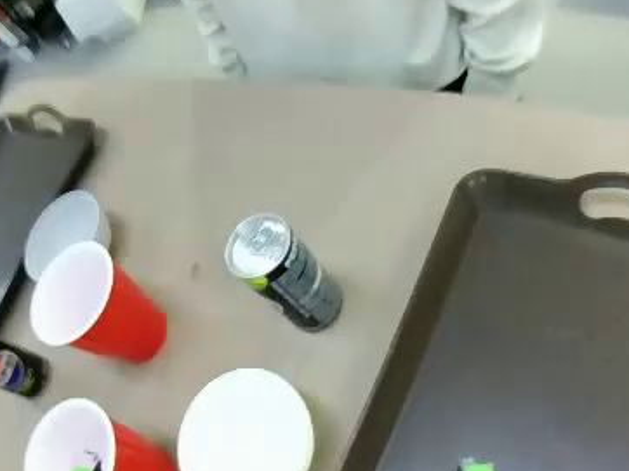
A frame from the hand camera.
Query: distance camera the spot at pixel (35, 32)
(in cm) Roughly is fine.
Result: 313
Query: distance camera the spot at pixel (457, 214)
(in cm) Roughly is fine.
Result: 51
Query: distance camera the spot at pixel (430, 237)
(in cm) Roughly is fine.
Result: 53
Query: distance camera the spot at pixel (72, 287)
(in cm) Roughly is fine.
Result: 54
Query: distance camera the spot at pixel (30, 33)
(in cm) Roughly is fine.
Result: 311
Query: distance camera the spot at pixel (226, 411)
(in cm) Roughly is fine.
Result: 48
